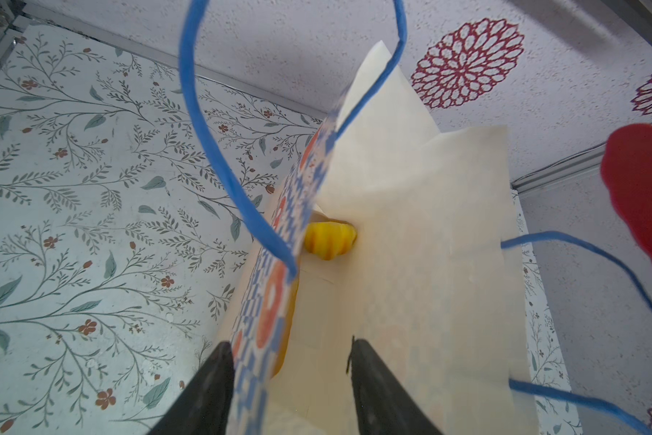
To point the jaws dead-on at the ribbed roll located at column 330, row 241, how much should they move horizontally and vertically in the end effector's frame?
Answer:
right 5.5 centimetres, then down 10.9 centimetres
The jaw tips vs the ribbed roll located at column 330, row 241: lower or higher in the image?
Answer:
lower
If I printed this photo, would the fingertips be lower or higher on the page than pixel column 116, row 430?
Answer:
higher
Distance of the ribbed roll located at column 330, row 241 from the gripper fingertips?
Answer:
27.8 centimetres
